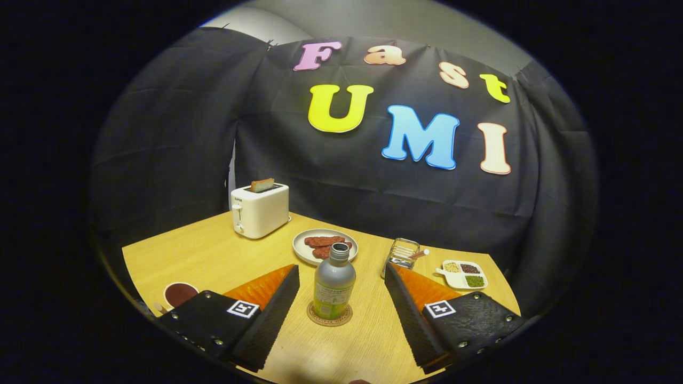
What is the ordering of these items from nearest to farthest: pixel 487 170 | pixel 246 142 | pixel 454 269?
pixel 454 269 → pixel 487 170 → pixel 246 142

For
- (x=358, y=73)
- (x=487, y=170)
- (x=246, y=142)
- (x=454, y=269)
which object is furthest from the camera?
(x=246, y=142)

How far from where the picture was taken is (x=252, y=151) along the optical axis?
86.9 cm

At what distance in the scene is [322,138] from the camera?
0.736m

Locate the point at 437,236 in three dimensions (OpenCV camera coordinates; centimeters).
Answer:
(38.5, 17.8, 65.2)

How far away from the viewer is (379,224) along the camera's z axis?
72.3 cm

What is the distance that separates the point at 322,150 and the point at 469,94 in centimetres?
79.0

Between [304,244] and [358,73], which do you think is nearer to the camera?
[304,244]

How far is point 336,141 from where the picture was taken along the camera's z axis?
71.9 centimetres

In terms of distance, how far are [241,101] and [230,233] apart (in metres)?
0.976

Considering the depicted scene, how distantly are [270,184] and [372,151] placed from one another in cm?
42.6

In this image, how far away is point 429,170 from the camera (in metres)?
0.628

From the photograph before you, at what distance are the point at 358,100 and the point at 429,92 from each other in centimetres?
32.8

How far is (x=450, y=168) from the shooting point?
1.969 ft

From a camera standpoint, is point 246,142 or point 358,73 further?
point 246,142

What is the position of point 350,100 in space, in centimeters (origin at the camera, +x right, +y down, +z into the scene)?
(2.0, -51.0, 67.0)

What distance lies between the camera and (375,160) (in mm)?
685

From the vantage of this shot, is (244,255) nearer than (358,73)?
Yes

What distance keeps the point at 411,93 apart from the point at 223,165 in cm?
113.3

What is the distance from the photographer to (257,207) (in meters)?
0.495

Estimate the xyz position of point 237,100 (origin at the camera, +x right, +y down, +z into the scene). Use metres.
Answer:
(-0.705, -0.734, 0.779)

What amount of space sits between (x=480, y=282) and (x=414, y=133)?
65.4 cm

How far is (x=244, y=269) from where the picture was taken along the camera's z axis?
362 millimetres
